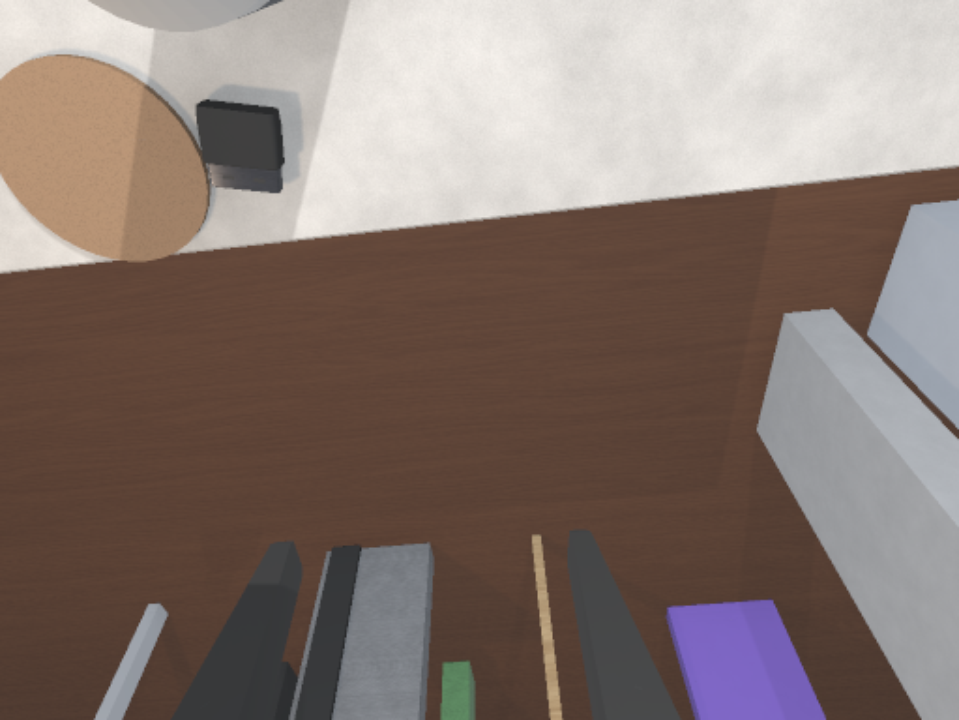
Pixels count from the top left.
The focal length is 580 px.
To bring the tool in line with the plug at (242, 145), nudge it left.
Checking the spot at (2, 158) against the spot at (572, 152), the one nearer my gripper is the spot at (572, 152).
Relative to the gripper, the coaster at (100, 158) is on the left.
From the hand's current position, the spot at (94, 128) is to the left.
